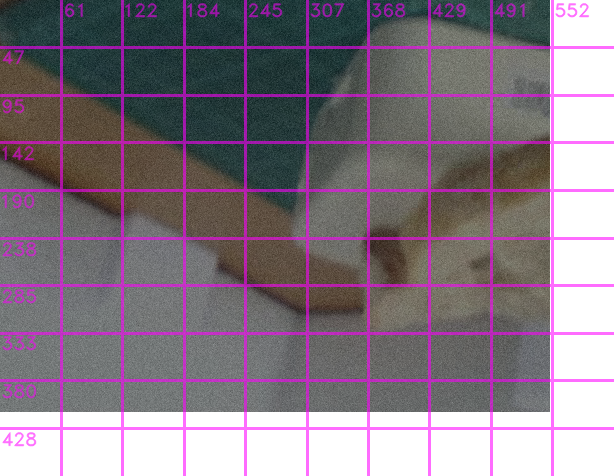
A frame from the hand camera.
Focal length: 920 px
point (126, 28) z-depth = 38.0 cm
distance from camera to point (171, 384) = 61.1 cm
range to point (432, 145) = 31.3 cm
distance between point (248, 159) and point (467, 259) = 18.9 cm
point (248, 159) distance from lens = 47.6 cm
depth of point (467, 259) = 30.6 cm
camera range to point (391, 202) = 33.0 cm
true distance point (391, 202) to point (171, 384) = 32.4 cm
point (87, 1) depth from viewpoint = 36.7 cm
